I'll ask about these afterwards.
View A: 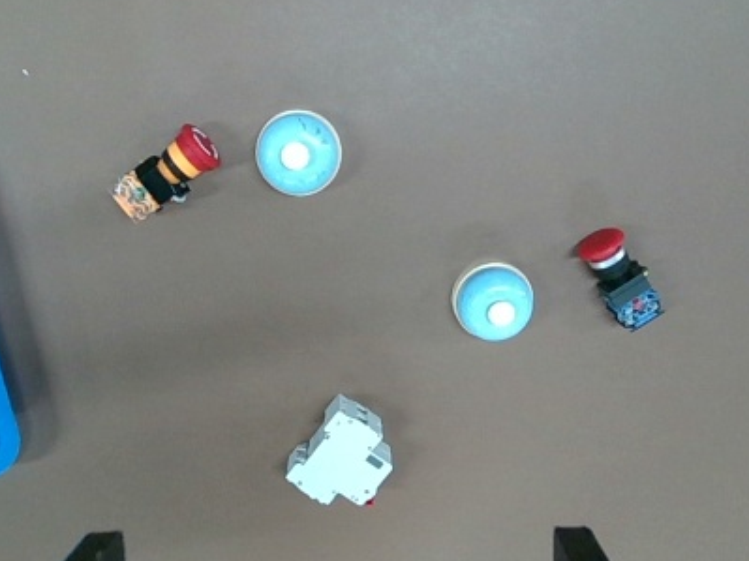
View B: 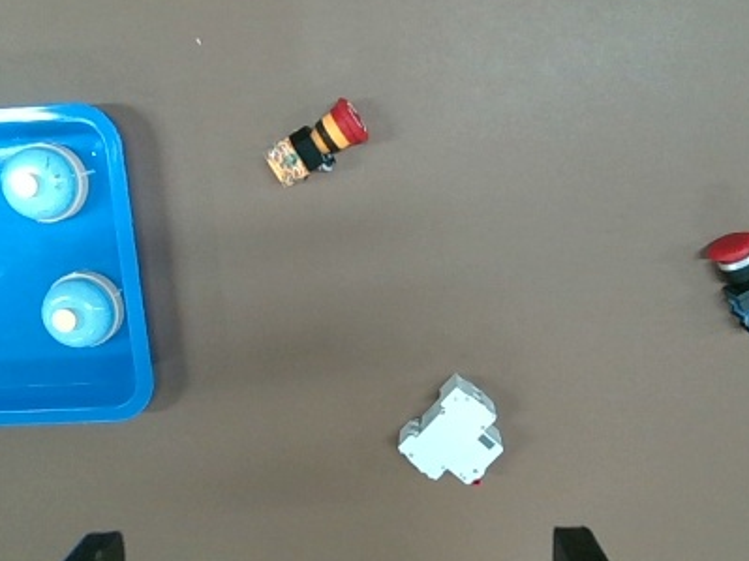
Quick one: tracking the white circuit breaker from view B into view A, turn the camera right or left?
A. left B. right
A
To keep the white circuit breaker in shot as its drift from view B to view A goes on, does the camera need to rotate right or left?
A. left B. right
A
